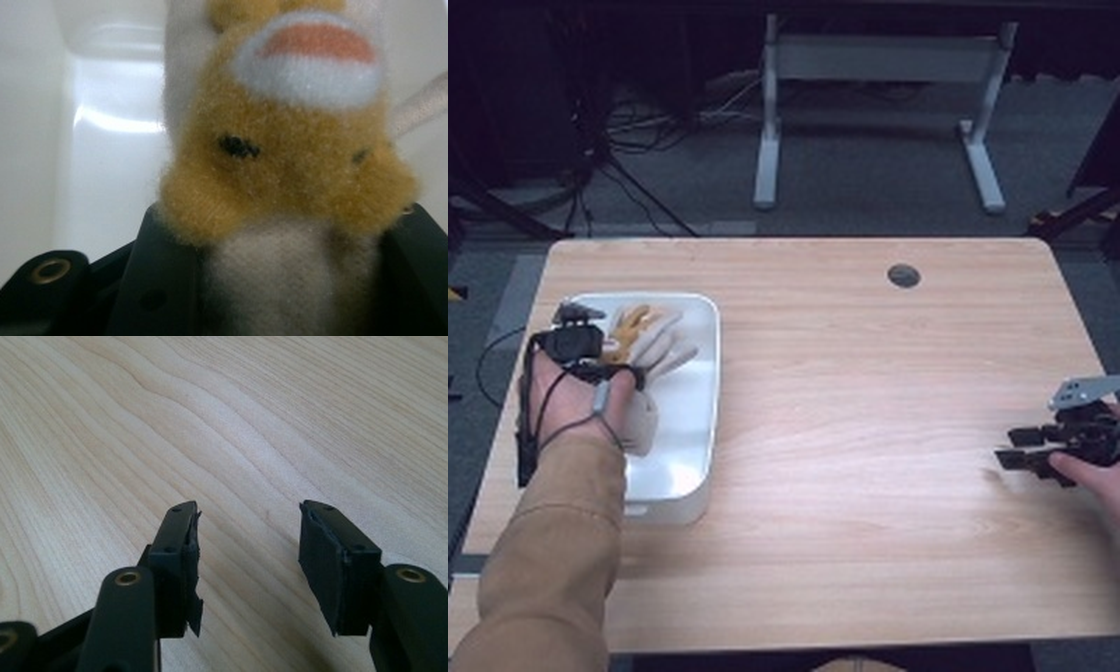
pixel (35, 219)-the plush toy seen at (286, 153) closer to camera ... The plush toy seen at (286, 153)
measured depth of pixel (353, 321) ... 0.067 m
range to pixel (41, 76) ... 0.170 m
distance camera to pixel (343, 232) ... 0.069 m
